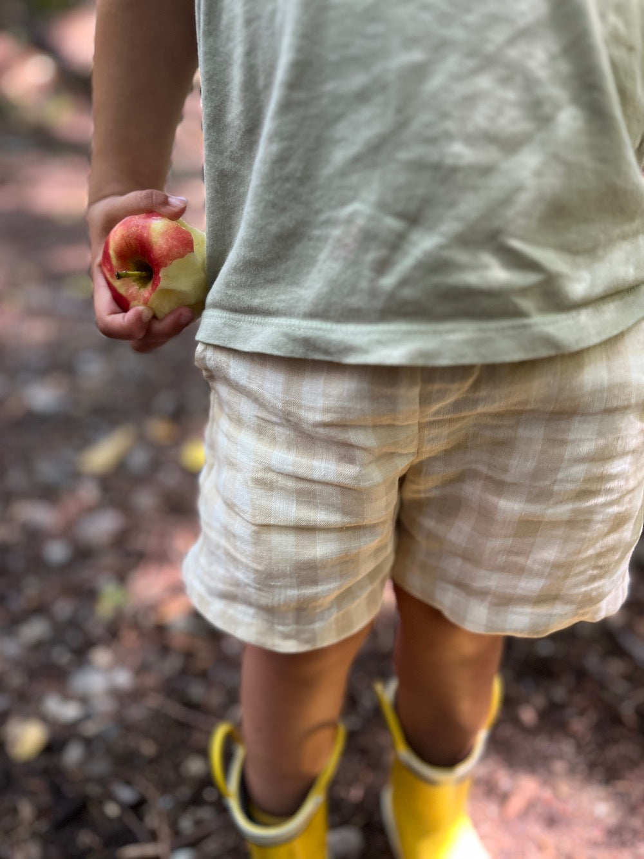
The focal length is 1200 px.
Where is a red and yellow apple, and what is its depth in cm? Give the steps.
Pixel: (156, 265)
Edges: (107, 238), (207, 291)
Apparent span = sqrt((207 - 107)**2 + (291 - 238)**2) = 113 px
Actual span ~ 6.6 cm
Depth = focal length * actual span / apparent span = 1200 * 6.6 / 113 = 70.1 cm
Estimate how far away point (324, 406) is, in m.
0.658
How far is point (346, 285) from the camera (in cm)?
63.3
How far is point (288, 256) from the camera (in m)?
0.649
